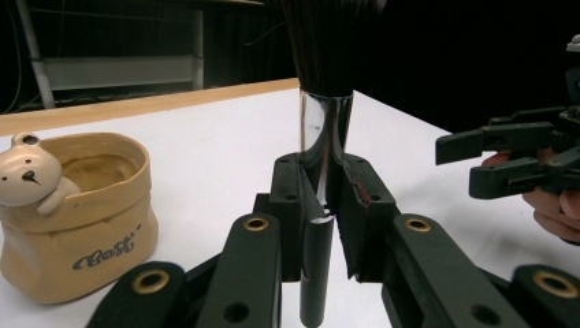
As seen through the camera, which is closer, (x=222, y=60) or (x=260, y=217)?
(x=260, y=217)

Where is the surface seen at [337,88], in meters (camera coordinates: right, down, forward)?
(0.012, -0.020, 0.079)

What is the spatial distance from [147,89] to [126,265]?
5.909ft

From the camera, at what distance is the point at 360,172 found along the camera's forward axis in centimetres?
9.2

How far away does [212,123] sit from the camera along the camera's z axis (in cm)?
40.4

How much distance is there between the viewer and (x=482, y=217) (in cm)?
33.1

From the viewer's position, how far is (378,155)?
0.412 metres

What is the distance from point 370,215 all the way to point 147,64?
1.793 metres

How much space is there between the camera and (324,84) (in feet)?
0.258

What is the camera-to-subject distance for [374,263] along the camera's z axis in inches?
3.17

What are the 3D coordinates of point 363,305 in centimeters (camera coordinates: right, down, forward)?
(5.2, 10.1, 21.3)

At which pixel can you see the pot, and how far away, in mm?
(82, 219), 154 mm

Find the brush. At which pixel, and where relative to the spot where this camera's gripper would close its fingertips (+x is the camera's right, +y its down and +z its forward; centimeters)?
[322,129], offset (0.0, -1.8, -2.7)

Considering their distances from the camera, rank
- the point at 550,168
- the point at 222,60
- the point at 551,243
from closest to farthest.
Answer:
the point at 550,168 < the point at 551,243 < the point at 222,60

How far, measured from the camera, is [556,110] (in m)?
0.238

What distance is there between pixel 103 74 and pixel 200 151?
1455 mm

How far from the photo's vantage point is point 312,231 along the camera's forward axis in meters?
0.087

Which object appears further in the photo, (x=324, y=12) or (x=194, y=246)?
(x=194, y=246)

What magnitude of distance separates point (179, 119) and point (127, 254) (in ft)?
0.799
